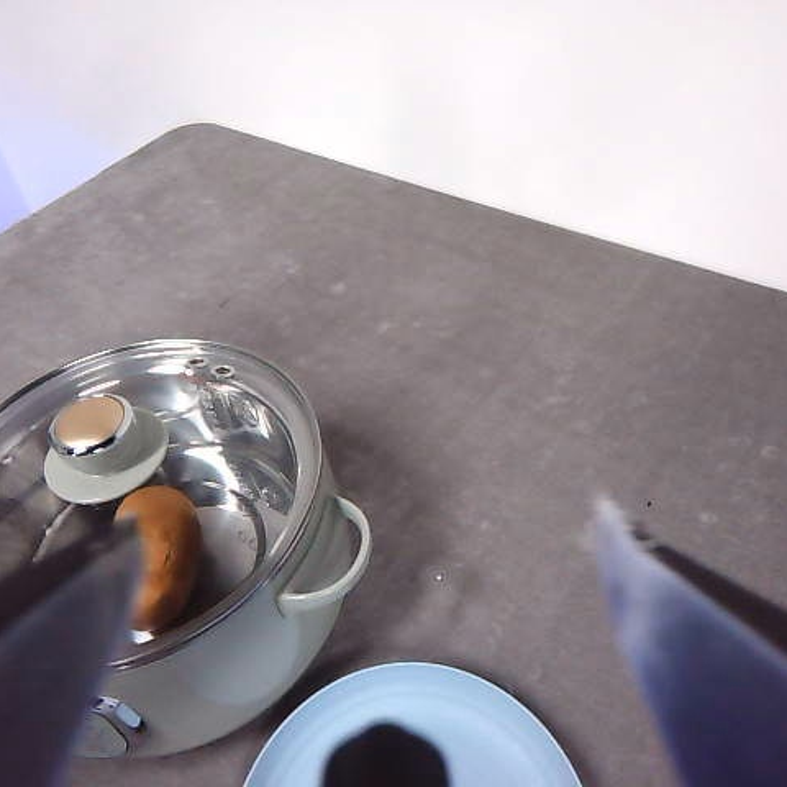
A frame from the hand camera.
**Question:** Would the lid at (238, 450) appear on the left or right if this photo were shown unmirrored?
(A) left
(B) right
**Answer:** A

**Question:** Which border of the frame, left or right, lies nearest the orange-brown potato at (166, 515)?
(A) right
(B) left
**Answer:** B

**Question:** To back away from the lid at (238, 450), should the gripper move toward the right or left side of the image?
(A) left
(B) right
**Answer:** B

